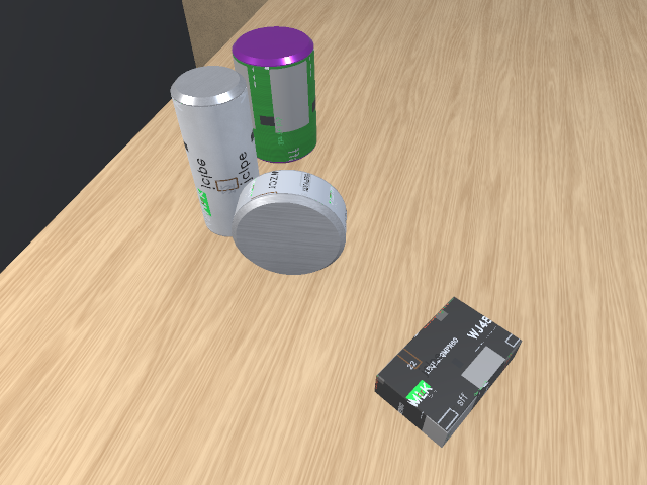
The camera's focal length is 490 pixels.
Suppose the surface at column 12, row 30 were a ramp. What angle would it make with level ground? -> 90°
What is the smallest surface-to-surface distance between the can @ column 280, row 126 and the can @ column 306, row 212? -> 11.0 centimetres
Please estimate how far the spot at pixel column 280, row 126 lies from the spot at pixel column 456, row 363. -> 26.9 centimetres
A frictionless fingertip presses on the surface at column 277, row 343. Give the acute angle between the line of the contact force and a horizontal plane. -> 90°
